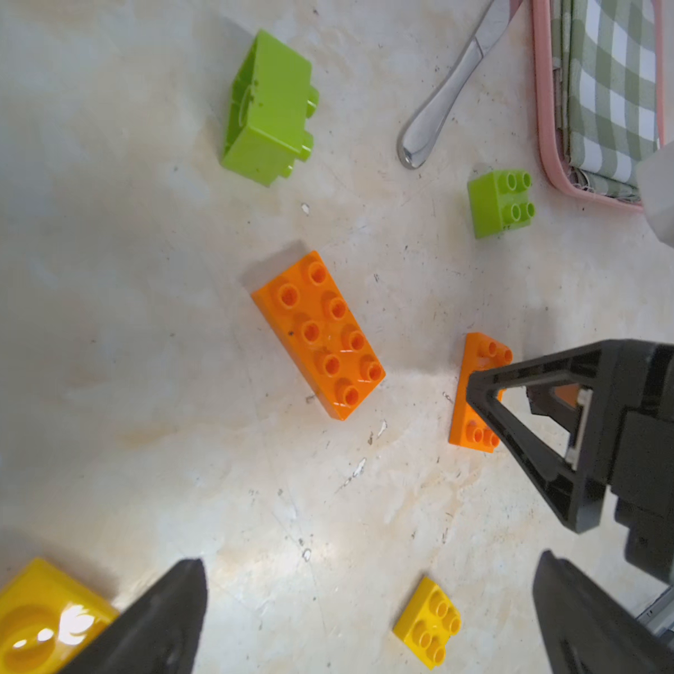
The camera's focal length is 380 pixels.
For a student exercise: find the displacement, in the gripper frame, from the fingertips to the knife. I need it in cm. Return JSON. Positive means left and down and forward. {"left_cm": -3.2, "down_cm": -9.8, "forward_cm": 16.8}
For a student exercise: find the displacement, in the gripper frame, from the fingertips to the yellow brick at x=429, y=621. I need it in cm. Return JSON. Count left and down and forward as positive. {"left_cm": -3.6, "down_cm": 12.0, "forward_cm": 5.8}
